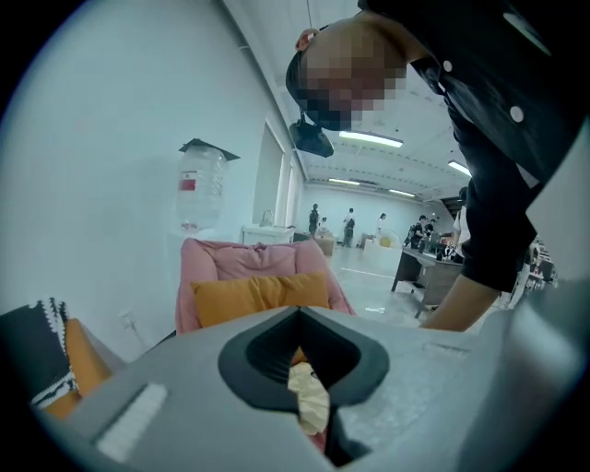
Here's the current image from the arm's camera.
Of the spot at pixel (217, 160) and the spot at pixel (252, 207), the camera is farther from the spot at pixel (252, 207).
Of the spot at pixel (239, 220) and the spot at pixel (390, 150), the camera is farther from the spot at pixel (390, 150).
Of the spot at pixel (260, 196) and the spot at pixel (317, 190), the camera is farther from the spot at pixel (317, 190).
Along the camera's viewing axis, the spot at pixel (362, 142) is 8.5 ft out.
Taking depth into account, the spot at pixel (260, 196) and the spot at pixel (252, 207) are 1.9 ft apart.
